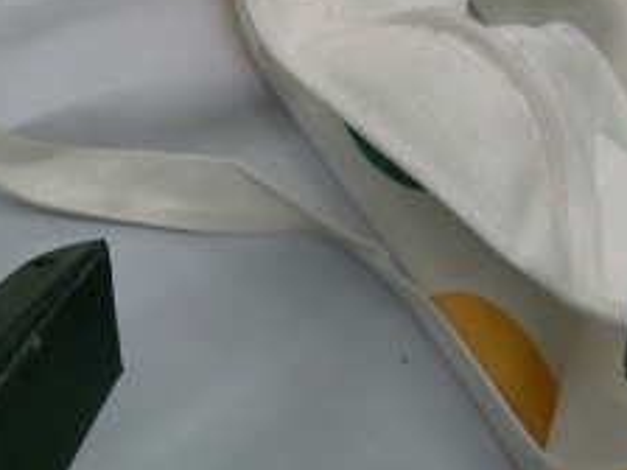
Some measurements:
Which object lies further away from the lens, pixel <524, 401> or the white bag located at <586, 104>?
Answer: Pixel <524, 401>.
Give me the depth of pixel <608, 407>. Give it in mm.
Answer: Around 158 millimeters.
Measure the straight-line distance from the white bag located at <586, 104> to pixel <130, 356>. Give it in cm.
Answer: Around 13.3 centimeters.
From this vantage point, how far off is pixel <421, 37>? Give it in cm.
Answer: Around 12.4 centimeters.
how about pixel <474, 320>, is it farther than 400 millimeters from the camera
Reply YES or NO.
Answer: NO.
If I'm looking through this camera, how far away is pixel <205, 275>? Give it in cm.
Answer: Around 18.5 centimeters.
